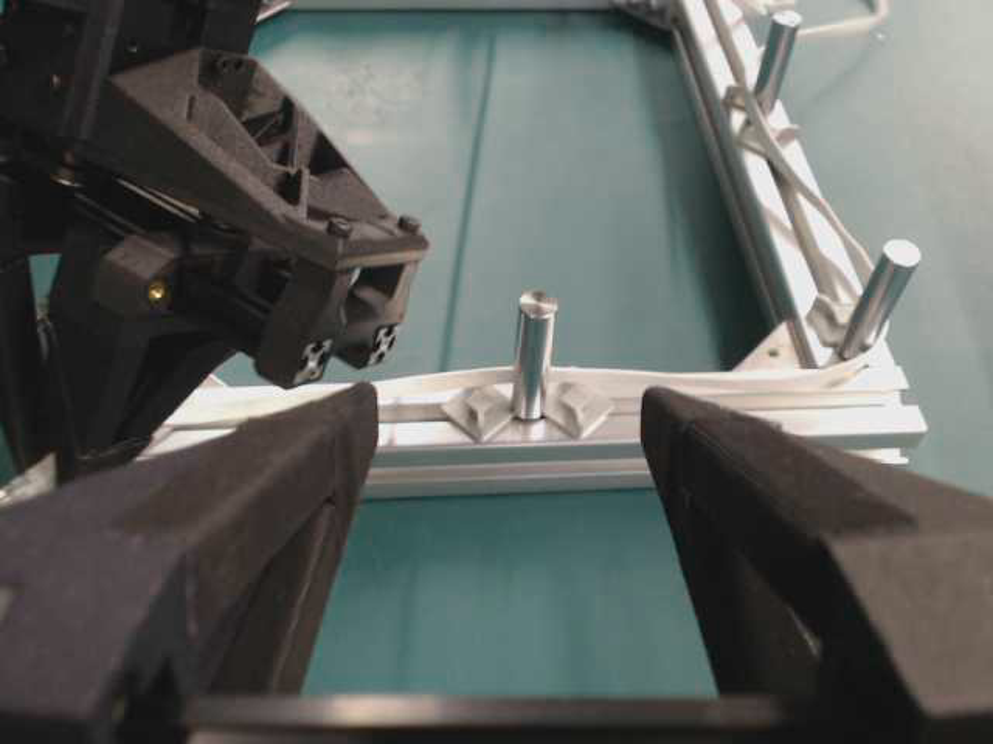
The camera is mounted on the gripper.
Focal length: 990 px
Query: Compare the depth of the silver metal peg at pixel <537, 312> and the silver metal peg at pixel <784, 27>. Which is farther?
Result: the silver metal peg at pixel <784, 27>
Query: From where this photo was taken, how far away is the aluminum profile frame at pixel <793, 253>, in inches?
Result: about 15.9 in
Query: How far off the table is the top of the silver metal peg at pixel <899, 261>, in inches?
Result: about 3.2 in
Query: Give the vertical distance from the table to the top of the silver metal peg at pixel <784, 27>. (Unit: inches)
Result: about 3.3 in
